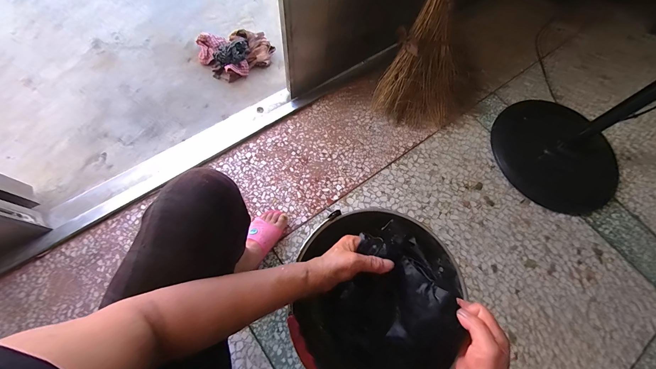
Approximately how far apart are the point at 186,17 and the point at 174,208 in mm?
1217

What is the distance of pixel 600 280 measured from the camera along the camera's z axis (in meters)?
0.834

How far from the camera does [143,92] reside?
1.002m

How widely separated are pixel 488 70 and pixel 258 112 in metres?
0.914

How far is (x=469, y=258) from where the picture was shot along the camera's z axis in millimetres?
839

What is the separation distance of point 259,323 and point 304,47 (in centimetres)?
79.5

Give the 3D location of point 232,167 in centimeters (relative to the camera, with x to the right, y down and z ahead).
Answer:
(-30.7, -5.4, 90.0)

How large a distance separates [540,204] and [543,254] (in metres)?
0.163

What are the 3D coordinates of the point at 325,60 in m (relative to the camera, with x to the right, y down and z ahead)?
(-0.008, -0.432, 0.976)

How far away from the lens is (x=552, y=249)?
86.3 centimetres

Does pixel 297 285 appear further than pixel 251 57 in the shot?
No

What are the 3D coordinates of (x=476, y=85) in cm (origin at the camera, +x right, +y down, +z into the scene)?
(57.3, -38.3, 108.4)

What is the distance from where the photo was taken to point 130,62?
1046 mm

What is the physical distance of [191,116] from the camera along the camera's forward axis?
98.5 cm

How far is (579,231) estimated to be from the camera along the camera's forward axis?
88.8cm

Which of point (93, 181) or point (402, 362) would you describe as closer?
point (402, 362)

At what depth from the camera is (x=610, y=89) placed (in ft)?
3.600

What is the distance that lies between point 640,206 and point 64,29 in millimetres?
2188

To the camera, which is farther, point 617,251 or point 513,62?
point 513,62

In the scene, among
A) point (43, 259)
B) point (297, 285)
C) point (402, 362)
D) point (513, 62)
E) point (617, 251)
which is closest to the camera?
point (297, 285)

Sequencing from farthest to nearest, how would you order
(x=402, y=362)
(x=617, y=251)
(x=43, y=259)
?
(x=617, y=251)
(x=43, y=259)
(x=402, y=362)

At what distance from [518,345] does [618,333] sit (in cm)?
29.5

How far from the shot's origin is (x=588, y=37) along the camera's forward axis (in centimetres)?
121.6
